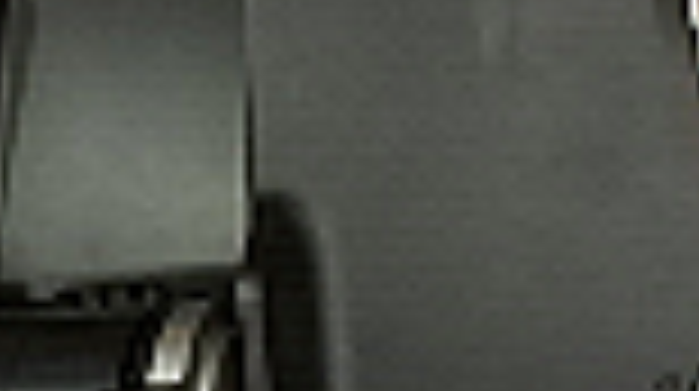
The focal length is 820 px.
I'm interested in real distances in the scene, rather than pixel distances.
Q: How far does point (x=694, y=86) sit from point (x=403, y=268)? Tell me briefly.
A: Looks like 163 millimetres.
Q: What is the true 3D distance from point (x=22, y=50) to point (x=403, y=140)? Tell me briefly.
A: Around 250 millimetres.
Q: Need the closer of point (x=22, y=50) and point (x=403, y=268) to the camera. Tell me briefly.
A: Point (x=403, y=268) is closer to the camera.
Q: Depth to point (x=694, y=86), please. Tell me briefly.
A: Around 408 millimetres.
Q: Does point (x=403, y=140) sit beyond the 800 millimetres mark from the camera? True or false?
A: false
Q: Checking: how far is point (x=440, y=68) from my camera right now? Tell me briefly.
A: Point (x=440, y=68) sits about 427 millimetres away.
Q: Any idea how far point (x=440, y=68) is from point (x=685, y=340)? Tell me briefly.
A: approx 169 millimetres
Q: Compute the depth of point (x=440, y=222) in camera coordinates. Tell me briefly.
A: It's roughly 422 millimetres from the lens.
